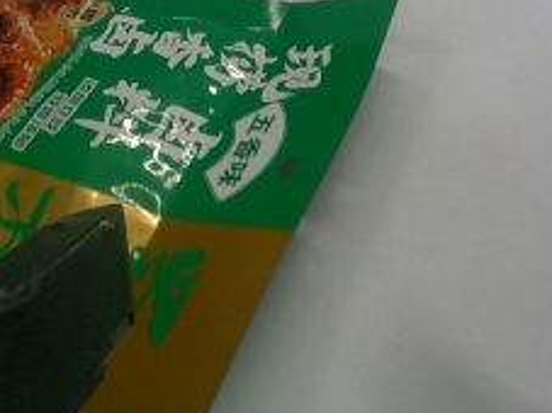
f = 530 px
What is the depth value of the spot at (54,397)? 72 millimeters
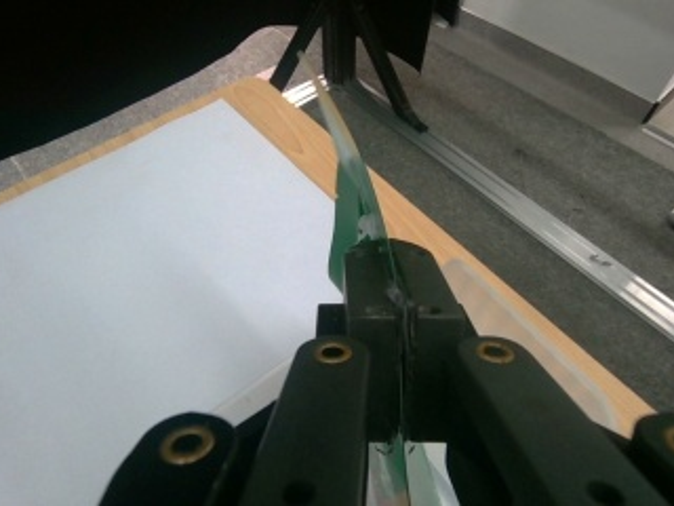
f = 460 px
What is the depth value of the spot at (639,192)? 1259 millimeters
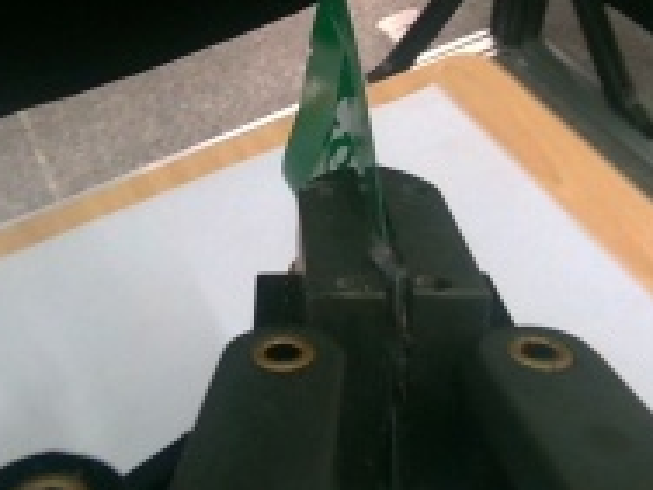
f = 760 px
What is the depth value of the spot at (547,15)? 1602 millimeters
